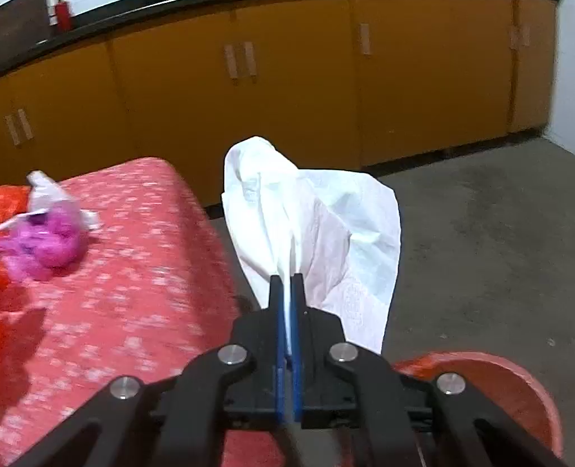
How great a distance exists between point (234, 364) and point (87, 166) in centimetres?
113.3

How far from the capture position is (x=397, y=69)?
3.459 feet

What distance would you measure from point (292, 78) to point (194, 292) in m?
0.88

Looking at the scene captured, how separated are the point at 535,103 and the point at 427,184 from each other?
79.9cm

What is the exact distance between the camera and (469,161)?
4.355ft

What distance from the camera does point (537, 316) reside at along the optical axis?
701 mm

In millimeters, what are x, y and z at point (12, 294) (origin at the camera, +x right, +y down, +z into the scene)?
(-291, 73, 279)

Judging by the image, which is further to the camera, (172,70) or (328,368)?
(172,70)

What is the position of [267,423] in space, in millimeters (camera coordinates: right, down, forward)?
(-4, 42, 69)

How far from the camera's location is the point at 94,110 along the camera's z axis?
0.89 m

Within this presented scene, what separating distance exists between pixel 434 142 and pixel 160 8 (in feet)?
3.63

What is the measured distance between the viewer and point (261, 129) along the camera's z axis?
1073mm

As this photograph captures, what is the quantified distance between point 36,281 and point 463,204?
1210mm

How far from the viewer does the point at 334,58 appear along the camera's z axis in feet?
3.25

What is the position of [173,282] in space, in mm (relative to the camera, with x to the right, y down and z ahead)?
(-99, 44, 287)

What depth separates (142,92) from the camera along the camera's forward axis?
35.64 inches

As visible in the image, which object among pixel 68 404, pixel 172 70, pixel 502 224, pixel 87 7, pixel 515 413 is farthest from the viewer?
pixel 87 7

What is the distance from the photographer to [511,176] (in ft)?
3.91

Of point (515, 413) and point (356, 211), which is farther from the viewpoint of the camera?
point (515, 413)

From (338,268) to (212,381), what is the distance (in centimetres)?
8.4

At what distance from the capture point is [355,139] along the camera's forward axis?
3.861 ft

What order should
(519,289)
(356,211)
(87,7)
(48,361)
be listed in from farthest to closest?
(87,7) → (519,289) → (48,361) → (356,211)
